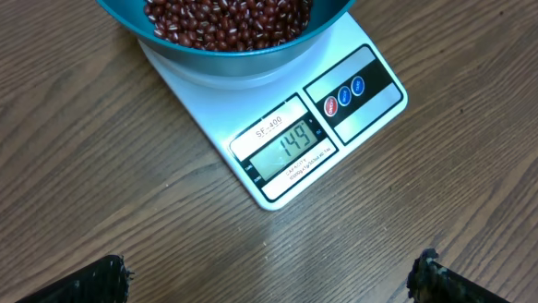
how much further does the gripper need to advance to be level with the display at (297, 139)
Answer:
143 millimeters.
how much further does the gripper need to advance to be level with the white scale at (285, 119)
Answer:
149 millimeters.
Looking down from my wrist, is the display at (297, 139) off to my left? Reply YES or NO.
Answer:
NO.
